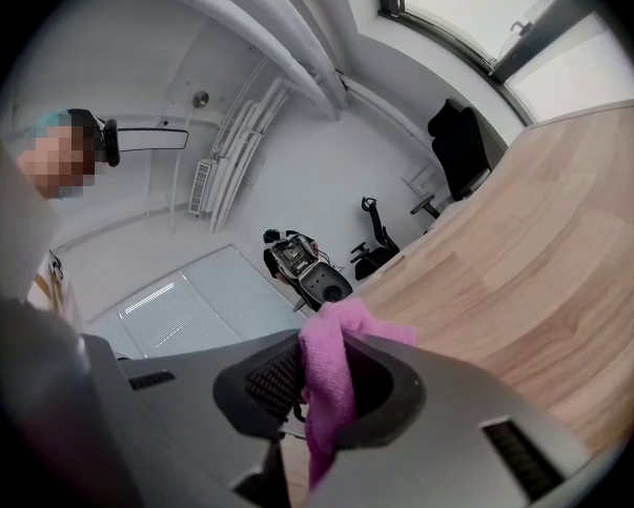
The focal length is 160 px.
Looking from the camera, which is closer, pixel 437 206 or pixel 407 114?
pixel 407 114

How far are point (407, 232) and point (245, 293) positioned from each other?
2.613 meters

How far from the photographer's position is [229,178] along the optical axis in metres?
2.165

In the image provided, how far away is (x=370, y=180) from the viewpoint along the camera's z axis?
6.038 feet

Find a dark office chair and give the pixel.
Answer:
(459, 141)

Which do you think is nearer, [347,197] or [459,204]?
[459,204]

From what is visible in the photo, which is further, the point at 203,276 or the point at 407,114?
the point at 203,276

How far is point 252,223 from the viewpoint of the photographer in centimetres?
287.6

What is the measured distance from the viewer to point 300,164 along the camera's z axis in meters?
2.133

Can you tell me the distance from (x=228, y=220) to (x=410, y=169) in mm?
3317

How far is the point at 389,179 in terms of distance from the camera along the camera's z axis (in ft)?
5.704

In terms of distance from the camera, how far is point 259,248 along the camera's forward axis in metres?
3.014

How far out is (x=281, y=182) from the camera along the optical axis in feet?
7.723

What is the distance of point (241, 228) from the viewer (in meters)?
3.041

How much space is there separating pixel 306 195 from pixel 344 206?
596 millimetres

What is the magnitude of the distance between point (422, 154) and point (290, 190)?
186.0 cm

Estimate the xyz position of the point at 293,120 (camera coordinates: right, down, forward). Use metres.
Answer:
(-0.348, -1.937, 1.897)

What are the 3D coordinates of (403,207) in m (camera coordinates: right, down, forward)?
(1.077, -0.580, 1.797)
